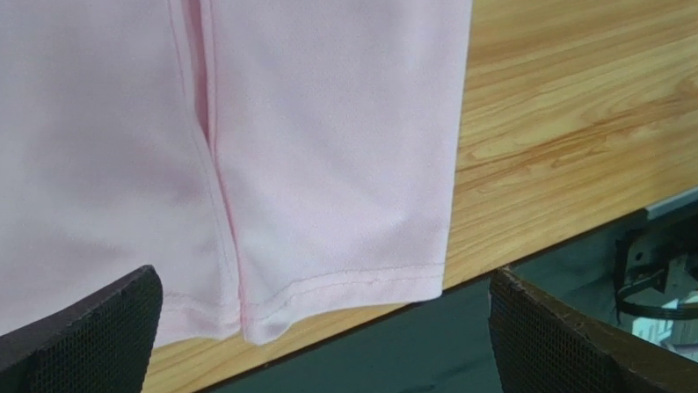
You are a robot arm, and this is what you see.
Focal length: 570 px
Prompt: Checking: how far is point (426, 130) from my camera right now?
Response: 10.7 inches

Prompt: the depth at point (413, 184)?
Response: 10.9 inches

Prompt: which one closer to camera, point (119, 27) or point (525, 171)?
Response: point (119, 27)

